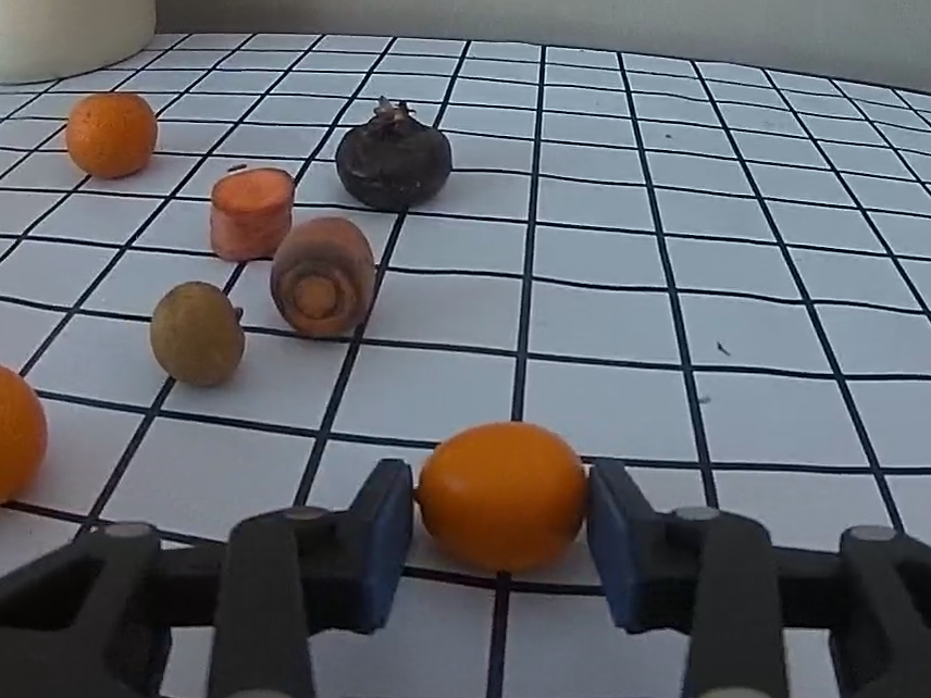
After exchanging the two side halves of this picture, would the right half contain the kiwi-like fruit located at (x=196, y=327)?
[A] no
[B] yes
[B] yes

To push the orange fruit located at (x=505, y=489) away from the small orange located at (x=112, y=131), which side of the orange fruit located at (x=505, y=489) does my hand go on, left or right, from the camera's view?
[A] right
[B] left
[B] left

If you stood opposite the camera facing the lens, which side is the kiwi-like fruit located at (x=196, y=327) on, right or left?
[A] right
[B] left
[A] right

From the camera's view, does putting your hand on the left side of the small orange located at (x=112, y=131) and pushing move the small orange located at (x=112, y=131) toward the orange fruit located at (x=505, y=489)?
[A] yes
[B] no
[A] yes

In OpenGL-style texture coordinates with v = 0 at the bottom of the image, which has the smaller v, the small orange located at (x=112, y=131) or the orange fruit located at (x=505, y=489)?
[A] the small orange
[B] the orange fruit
[B] the orange fruit

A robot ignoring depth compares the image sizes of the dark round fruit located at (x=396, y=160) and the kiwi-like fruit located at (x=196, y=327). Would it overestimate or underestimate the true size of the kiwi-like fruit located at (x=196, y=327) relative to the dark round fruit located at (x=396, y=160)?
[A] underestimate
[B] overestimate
[B] overestimate

